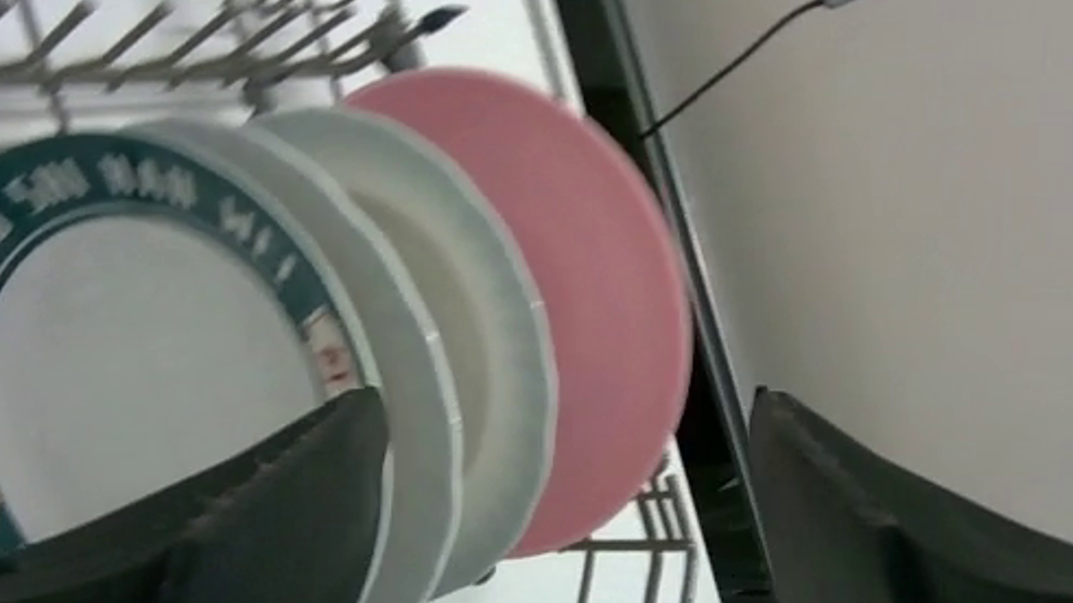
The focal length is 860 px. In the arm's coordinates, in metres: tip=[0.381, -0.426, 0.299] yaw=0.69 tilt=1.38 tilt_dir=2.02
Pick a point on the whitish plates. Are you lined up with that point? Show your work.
Whitish plates: at (466, 326)
Going straight down, the gripper lands at: (3, 543)
Error right in the picture ≈ 0.063 m
Error up in the picture ≈ 0.059 m
Picture right, in the arm's axes = (cos(yaw), sin(yaw)) = (cos(0.69), sin(0.69)) = (0.771, 0.637)
Picture up, in the arm's axes = (-sin(yaw), cos(yaw)) = (-0.637, 0.771)
Move = error right × picture right + error up × picture up = 0.063 × (0.771, 0.637) + 0.059 × (-0.637, 0.771) = (0.011, 0.086) m
Target = tip + move = (0.381, -0.426) + (0.011, 0.086) = (0.392, -0.340) m
Length of the move = √(0.011² + 0.086²) = 0.087 m
Lined up (within 0.02 m)? 0.087 ≥ 0.02, so no
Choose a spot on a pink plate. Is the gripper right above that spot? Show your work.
Pink plate: at (597, 280)
Going straight down, the gripper lands at: (3, 543)
Error right in the picture ≈ 0.114 m
Error up in the picture ≈ 0.088 m
Picture right, in the arm's axes = (cos(yaw), sin(yaw)) = (cos(0.69), sin(0.69)) = (0.771, 0.637)
Picture up, in the arm's axes = (-sin(yaw), cos(yaw)) = (-0.637, 0.771)
Move = error right × picture right + error up × picture up = 0.114 × (0.771, 0.637) + 0.088 × (-0.637, 0.771) = (0.032, 0.140) m
Target = tip + move = (0.381, -0.426) + (0.032, 0.140) = (0.413, -0.286) m
Length of the move = √(0.032² + 0.140²) = 0.144 m
Lined up (within 0.02 m)? 0.144 ≥ 0.02, so no
